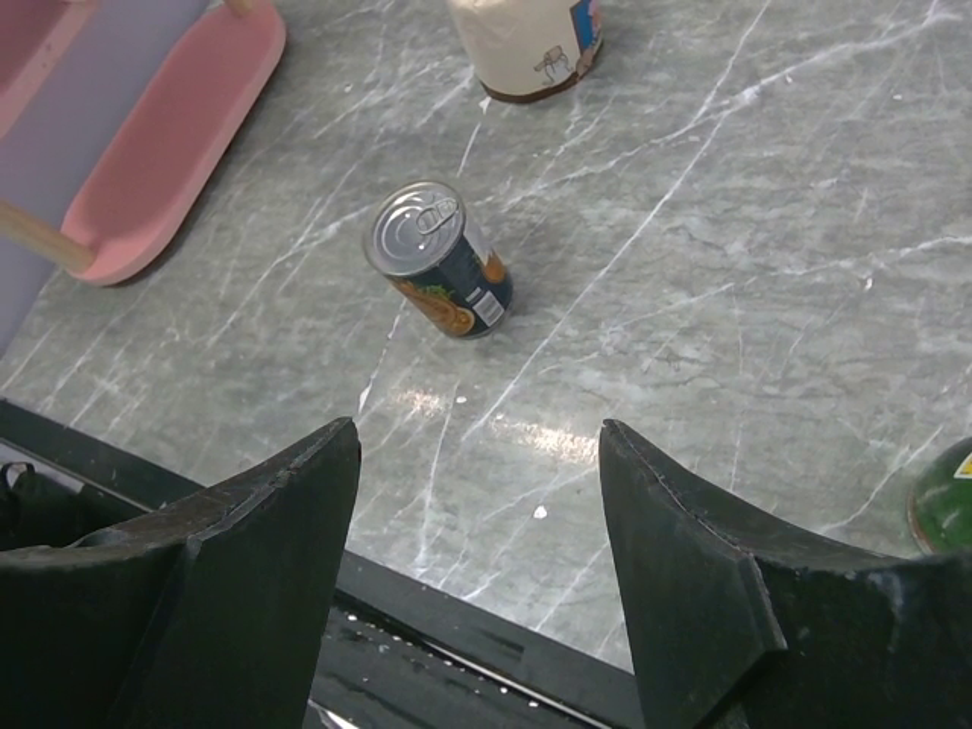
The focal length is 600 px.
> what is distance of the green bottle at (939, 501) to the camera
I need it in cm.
28 cm.
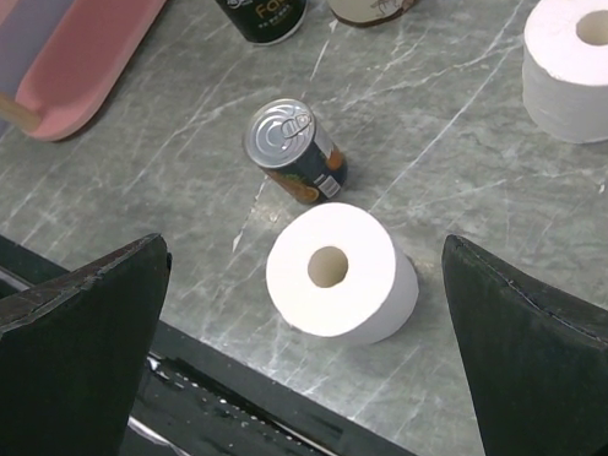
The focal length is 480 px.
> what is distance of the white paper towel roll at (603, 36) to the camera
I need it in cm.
40 cm.
